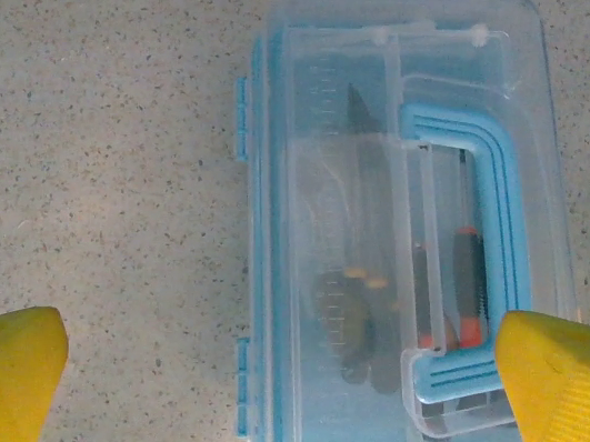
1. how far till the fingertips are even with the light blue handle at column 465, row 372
6.5 centimetres.
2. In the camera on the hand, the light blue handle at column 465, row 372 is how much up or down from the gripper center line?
Down: 9.3 centimetres.
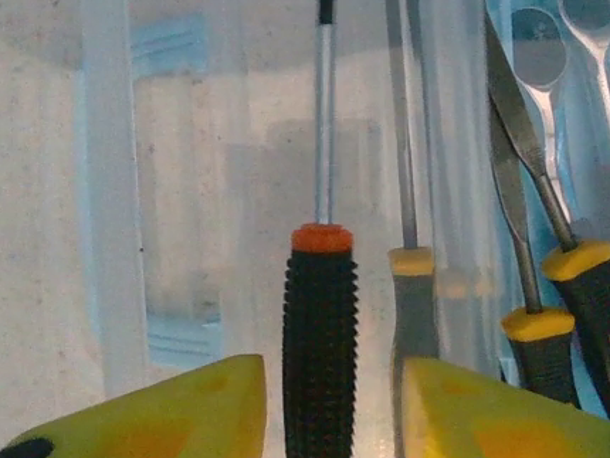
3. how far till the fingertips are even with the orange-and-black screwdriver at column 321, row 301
0.7 centimetres.
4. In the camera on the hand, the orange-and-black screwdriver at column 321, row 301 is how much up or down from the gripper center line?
Up: 1.2 centimetres.
